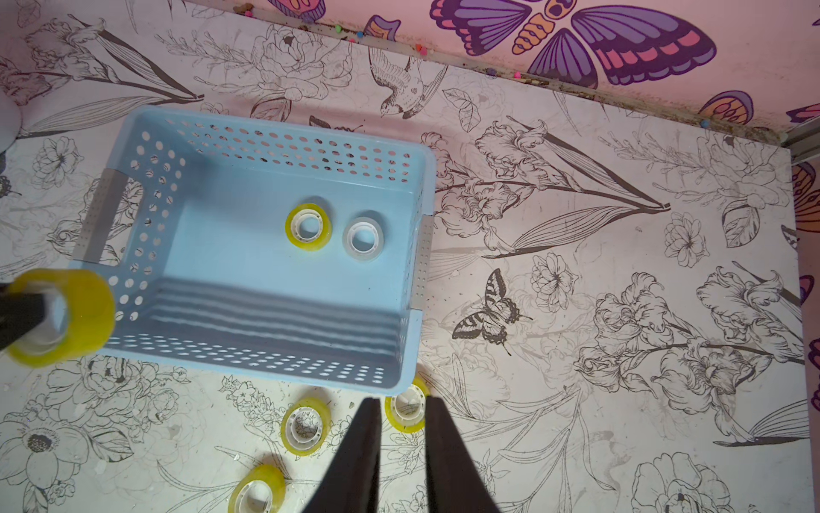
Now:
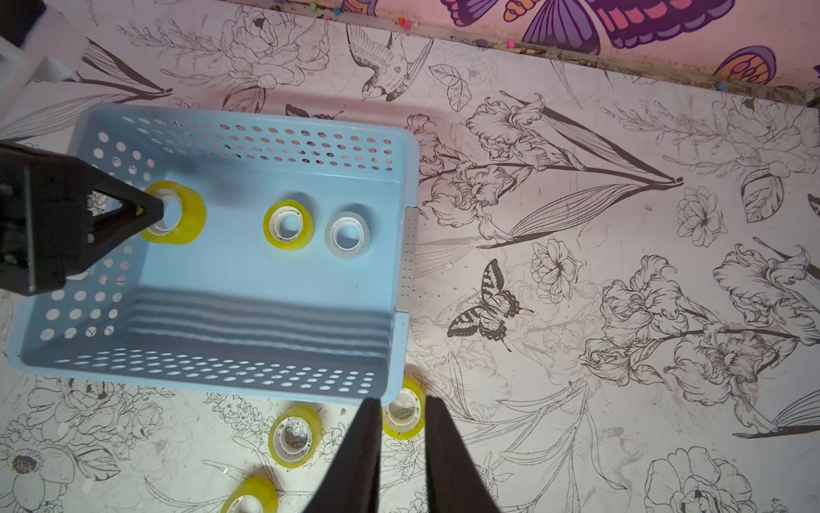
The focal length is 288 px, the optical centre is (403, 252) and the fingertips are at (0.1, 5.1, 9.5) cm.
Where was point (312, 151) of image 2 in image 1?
[335, 160]
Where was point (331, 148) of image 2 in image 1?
[354, 158]
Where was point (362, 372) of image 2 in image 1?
[373, 367]
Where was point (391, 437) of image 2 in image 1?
[397, 430]
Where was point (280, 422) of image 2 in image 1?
[292, 412]
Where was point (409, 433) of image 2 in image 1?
[414, 427]
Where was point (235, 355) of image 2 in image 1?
[253, 346]
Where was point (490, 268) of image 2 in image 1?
[493, 277]
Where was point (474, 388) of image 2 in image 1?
[475, 388]
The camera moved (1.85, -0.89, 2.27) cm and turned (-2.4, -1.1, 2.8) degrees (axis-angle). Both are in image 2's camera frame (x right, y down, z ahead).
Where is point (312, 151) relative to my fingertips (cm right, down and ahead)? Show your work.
Same point in image 1: (335, 160)
Lens distortion: small
Corrected for the turn = (335, 160) rotated by (2.4, 1.1, -2.8) degrees = (335, 150)
Parallax in x = 335 - 312 = 23 px
Pixels from centre = 335 - 403 = -68 px
Depth = (focal length * move right - pixels from centre * move ahead) / parallax = (288 * 1.85 - (-68) * 2.27) / 23 = (532.8 - (-154.36)) / 23 = 687.16 / 23 = 29.9 cm
Right of the camera ~ -9.4 cm
Down from the camera ~ -9.8 cm
Offset = (right, down, depth) - fingertips = (-9.4, -9.8, 29.9) - (0.1, 5.1, 9.5) = (-9.5, -14.9, 20.4) cm
Between the fingers? no
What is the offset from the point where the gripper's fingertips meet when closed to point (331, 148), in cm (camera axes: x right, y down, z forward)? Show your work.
Same point in image 1: (354, 158)
Lens distortion: small
Corrected for the turn = (354, 158) rotated by (2.4, 1.1, -2.8) degrees = (354, 147)
Parallax in x = 354 - 331 = 23 px
Pixels from centre = 354 - 403 = -49 px
Depth = (focal length * move right - pixels from centre * move ahead) / parallax = (288 * 1.85 - (-49) * 2.27) / 23 = (532.8 - (-111.23)) / 23 = 644.03 / 23 = 28.0 cm
Right of the camera ~ -7.0 cm
Down from the camera ~ -9.5 cm
Offset = (right, down, depth) - fingertips = (-7.0, -9.5, 28.0) - (0.1, 5.1, 9.5) = (-7.1, -14.6, 18.5) cm
Between the fingers? no
